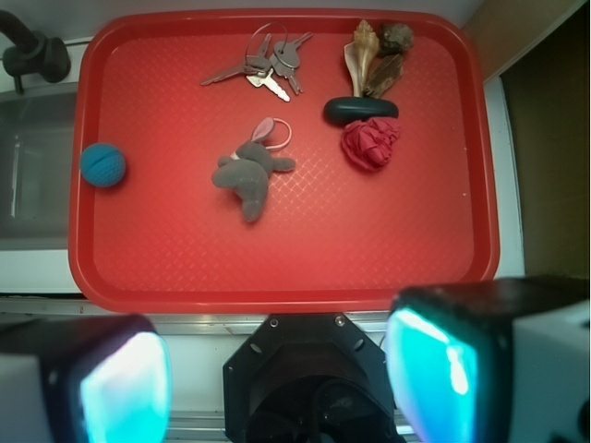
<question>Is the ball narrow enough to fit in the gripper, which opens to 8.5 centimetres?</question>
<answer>yep</answer>
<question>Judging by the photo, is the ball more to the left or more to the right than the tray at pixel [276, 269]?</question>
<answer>left</answer>
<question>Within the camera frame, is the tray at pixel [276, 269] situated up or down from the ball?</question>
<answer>down</answer>
